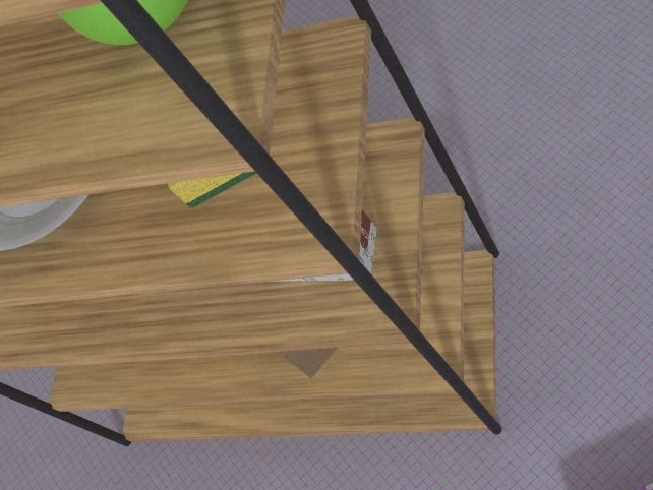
1. From the camera's point of view, is the spot at pixel (11,403) more than 100 in away? Yes or no?
No.
2. What is the Euclidean distance between the spot at pixel (549,469) and the spot at pixel (473,283)?
7.9 in.
3. From this vantage point, how far off is the spot at pixel (51,397)?
36.2 in.
4. Given the spot at pixel (224,73) and the spot at pixel (84,234), return the one farther from the camera.
The spot at pixel (84,234).
5. Depth estimate for the spot at pixel (107,47), please.
20.2 in.
6. Please tell me the depth of the spot at pixel (473,283) as seen from the camera.
37.2 in.
7. In this photo, does the spot at pixel (549,469) lie less than 22 in from the point the shot was taken from? Yes or no?
No.
8. The spot at pixel (11,403) is how far from the spot at pixel (107,47)?
28.3 in.
